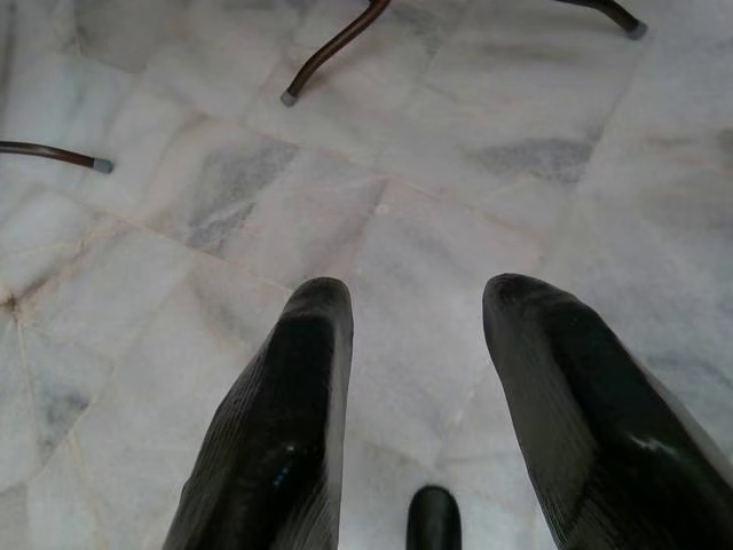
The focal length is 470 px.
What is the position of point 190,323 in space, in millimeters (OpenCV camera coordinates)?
(-304, 88, 796)

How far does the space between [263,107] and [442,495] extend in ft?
2.457

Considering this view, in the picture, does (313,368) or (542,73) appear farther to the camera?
(542,73)

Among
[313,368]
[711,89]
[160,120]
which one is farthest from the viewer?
[160,120]

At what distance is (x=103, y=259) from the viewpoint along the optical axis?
34.13 inches

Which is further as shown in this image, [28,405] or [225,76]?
[225,76]

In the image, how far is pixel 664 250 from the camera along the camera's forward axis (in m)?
0.706

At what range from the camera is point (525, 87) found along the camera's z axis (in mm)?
840

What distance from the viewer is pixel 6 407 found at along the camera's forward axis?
2.651 feet

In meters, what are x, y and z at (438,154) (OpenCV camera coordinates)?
(0.123, -0.208, 0.817)

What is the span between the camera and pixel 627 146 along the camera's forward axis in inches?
30.68

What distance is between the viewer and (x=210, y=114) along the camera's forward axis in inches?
36.27

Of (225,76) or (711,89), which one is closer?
(711,89)

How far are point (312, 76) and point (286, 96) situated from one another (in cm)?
7.3

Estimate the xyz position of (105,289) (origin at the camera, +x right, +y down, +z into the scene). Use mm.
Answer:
(-480, 30, 847)

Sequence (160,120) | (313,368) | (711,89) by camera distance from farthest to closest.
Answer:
(160,120), (711,89), (313,368)

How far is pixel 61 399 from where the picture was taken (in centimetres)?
79.5

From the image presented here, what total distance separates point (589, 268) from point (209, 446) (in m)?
0.744

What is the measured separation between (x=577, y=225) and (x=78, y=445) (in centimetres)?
88.7

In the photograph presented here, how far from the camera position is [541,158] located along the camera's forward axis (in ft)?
2.585

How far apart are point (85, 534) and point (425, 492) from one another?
1.742 feet

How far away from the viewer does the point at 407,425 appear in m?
0.677

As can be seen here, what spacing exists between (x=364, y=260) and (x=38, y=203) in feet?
2.255
